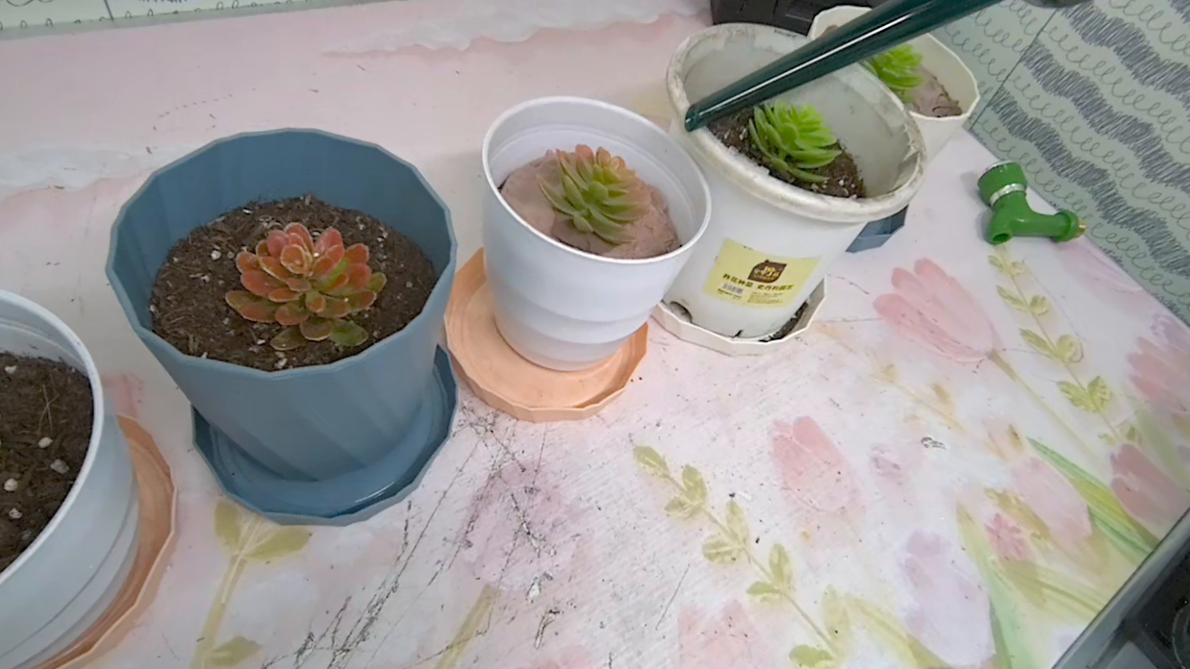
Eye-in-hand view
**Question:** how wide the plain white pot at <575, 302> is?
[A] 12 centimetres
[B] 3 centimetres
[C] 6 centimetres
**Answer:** A

